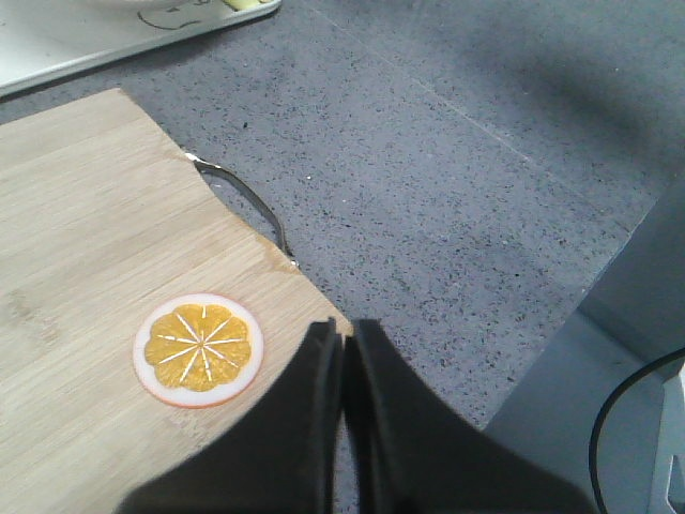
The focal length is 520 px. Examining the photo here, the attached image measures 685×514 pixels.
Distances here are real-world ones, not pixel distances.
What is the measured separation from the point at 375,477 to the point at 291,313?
196 mm

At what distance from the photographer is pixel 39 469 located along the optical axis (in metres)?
0.210

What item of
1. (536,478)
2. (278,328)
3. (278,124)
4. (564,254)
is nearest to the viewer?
(536,478)

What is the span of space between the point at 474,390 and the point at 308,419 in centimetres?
22.5

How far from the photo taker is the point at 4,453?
0.211 meters

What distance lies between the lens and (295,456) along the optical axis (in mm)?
67

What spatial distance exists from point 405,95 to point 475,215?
12.9 centimetres

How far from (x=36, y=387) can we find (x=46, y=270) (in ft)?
0.199

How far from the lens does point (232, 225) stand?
0.300 metres

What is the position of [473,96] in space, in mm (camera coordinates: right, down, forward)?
(111, -116, 450)

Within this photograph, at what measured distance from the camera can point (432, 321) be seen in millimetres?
304

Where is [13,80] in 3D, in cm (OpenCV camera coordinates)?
(-21.2, -9.8, 34.0)

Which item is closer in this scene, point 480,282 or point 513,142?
point 480,282

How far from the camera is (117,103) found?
0.343 meters

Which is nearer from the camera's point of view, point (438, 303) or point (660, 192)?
point (438, 303)

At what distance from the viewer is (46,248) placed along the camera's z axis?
27.0cm

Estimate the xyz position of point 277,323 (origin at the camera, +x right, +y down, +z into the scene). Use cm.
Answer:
(-3.3, 4.6, 26.7)

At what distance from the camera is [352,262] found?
12.57 inches

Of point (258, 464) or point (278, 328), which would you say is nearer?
point (258, 464)

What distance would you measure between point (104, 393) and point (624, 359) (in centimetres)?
136.4

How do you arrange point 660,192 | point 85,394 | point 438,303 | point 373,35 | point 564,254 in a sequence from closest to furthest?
point 85,394 → point 438,303 → point 564,254 → point 660,192 → point 373,35

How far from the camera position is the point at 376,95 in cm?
42.6

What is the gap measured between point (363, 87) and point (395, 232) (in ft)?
0.492
